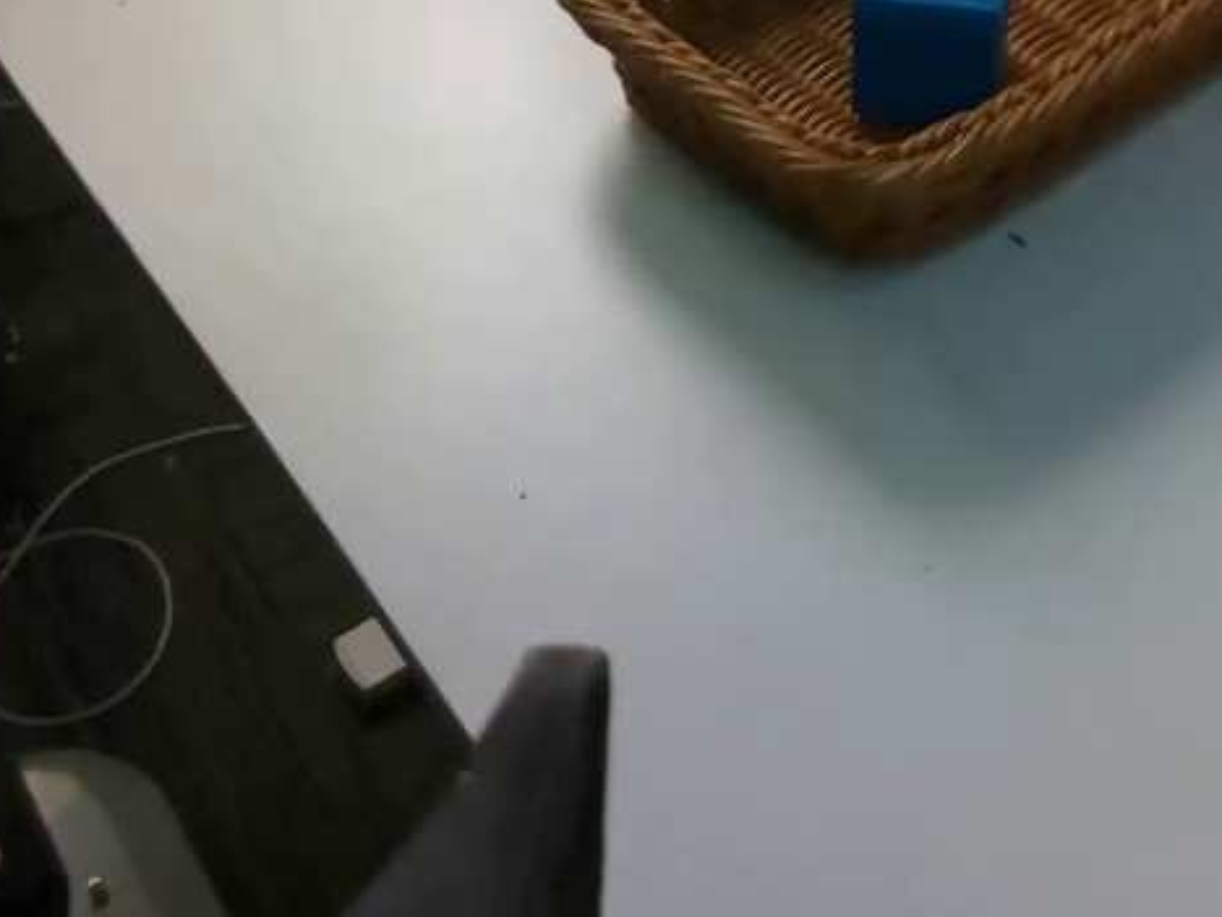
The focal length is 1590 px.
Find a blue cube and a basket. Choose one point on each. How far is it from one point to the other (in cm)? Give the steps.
Blue cube: pixel (930, 19), depth ≈ 53.3 cm
Basket: pixel (703, 84), depth ≈ 50.1 cm
Gap across the image ≈ 8.1 cm
Depth gap = 53.3 - 50.1 = 3.2 cm
Distance = √(gap across the image² + depth gap²) = √(8.1² + 3.2²) = 8.7 cm
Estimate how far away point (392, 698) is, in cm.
128.0
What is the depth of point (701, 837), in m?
0.404
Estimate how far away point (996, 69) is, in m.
0.545
